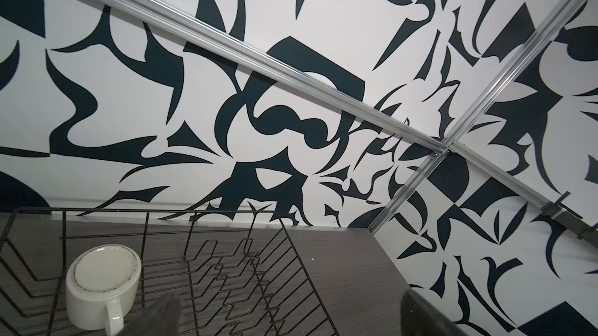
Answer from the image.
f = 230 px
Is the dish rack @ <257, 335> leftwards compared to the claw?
yep
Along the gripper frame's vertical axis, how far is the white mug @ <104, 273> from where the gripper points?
6 inches down
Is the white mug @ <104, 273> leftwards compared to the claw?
yep
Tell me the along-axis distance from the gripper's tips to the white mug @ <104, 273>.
approx. 6 inches
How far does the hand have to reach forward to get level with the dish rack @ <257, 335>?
approx. 8 inches
